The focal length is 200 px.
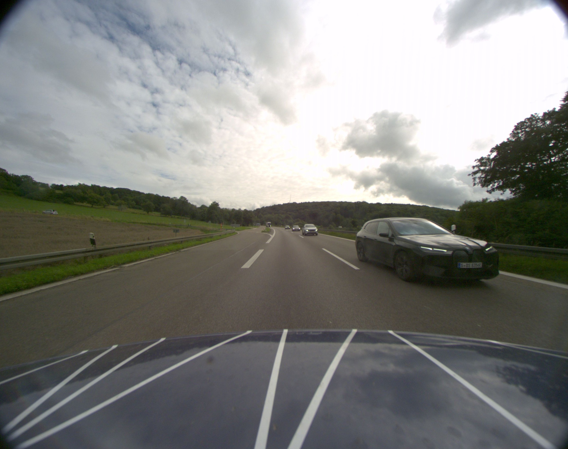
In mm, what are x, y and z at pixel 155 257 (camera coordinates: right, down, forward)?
(-6825, 1755, 10924)

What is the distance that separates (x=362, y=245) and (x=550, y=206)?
46060 mm

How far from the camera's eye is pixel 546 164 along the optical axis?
41.5 m

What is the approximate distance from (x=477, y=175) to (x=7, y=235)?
3279 inches

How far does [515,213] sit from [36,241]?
228 ft

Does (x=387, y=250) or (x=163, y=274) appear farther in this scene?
(x=163, y=274)

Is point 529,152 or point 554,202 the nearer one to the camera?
point 554,202

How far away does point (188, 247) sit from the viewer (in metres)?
15.1

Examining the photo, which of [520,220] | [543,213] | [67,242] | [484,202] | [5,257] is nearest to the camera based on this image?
[5,257]

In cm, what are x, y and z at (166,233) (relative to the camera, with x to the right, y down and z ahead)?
(-2209, 170, 3851)

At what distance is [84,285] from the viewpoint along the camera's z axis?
6091 millimetres

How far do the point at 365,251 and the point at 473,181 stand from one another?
200 ft

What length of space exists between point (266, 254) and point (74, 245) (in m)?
19.7

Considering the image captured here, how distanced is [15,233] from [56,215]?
36.7 m

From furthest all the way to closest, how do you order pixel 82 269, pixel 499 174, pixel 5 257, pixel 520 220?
pixel 499 174 → pixel 520 220 → pixel 5 257 → pixel 82 269

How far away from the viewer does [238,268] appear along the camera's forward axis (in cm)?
826

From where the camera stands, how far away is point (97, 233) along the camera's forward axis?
31.9 metres

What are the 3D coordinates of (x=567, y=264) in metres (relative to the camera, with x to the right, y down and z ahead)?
(7.06, 0.99, 4.99)

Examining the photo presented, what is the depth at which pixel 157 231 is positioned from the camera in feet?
138

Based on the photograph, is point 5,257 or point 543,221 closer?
point 5,257

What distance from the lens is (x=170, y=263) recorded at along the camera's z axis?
9576 mm

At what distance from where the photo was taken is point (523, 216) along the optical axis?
114 feet

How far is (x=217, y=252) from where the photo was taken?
13091 mm
